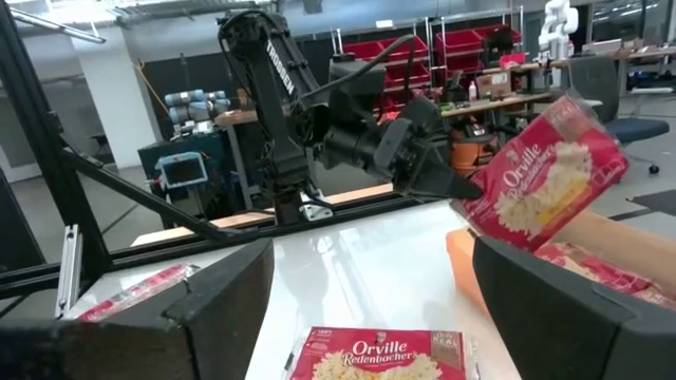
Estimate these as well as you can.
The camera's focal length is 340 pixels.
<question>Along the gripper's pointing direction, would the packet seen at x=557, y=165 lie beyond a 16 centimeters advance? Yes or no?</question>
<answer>yes</answer>
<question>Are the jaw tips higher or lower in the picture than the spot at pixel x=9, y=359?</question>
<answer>higher</answer>
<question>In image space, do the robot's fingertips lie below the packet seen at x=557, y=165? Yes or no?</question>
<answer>yes</answer>
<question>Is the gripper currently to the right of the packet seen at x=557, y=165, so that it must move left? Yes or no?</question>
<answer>no</answer>
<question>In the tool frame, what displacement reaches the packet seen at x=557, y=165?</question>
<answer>right by 20.2 centimeters / down by 3.7 centimeters / forward by 22.6 centimeters</answer>
